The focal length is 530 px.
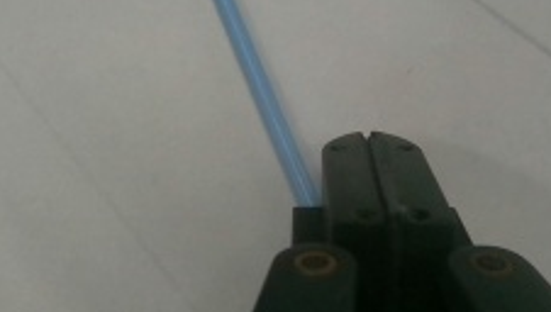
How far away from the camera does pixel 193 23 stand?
135 mm

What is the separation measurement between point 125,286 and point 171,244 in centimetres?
1.4

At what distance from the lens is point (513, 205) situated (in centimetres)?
10.2

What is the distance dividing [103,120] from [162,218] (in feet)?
0.10

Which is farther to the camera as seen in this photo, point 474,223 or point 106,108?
point 106,108

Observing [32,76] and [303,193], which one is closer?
[303,193]

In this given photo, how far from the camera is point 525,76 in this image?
10.7 cm

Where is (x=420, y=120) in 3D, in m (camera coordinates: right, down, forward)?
(0.031, -0.008, 0.112)

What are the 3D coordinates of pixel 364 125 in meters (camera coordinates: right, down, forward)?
(0.020, -0.007, 0.116)

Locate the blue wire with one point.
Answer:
[230, 8]

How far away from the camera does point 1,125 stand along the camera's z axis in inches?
5.72

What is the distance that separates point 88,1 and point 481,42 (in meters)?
0.10

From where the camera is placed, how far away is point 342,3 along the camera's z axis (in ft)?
0.41

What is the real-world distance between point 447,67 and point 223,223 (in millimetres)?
60

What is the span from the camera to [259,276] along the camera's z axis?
11.4 cm

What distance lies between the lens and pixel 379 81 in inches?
4.60

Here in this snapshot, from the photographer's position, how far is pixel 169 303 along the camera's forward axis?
0.12 meters

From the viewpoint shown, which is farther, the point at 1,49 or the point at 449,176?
the point at 1,49
